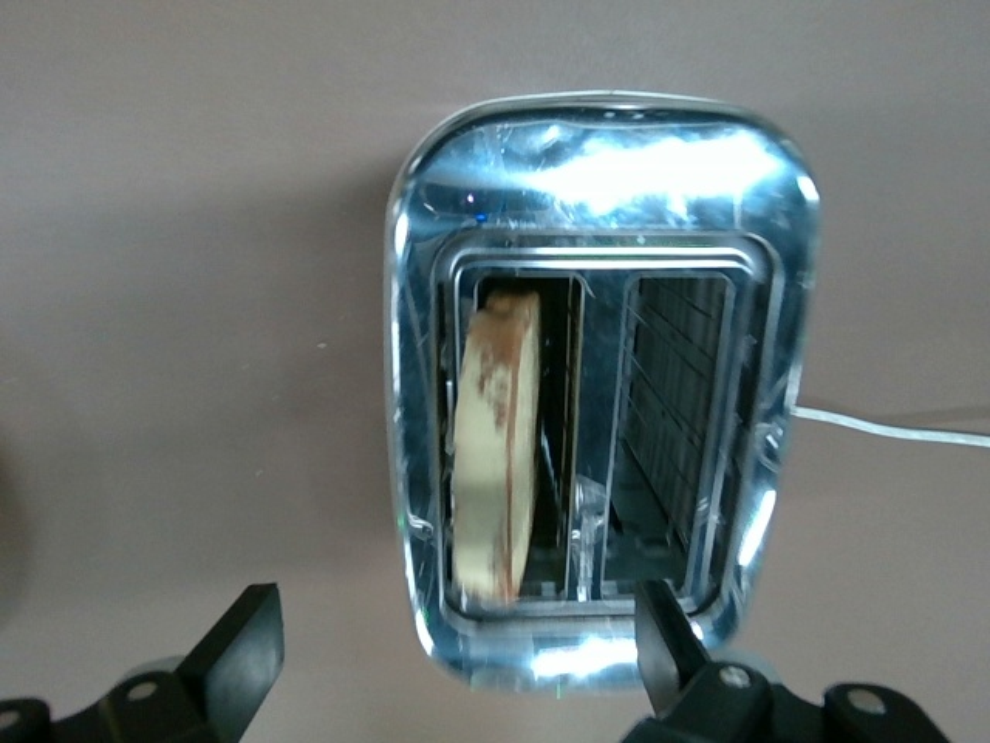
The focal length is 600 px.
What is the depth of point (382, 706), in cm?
51.2
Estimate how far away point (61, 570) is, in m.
0.452
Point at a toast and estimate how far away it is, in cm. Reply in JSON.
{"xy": [498, 449], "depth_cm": 18.2}
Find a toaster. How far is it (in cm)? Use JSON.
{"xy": [604, 172], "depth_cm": 18.9}
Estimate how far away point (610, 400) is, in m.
0.220
